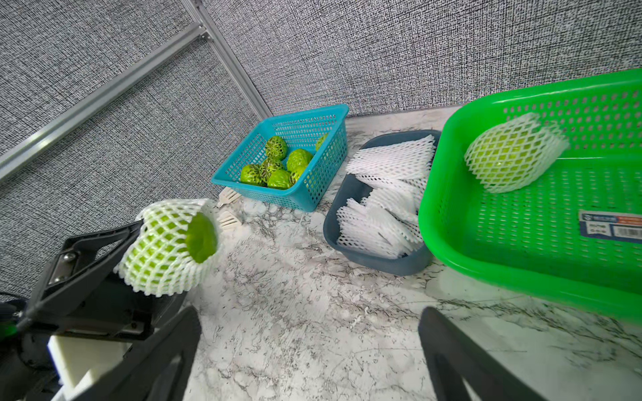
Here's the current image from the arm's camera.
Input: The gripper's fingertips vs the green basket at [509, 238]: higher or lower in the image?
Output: lower
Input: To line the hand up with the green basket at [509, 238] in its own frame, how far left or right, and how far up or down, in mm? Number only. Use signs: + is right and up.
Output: [252, -89]
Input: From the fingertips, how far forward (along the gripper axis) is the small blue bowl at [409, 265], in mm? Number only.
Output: 157
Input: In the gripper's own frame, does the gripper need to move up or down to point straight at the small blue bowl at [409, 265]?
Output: down
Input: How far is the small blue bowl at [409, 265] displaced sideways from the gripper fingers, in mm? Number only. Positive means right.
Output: 121
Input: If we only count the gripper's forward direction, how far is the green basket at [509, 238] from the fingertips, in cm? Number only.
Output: 17.5
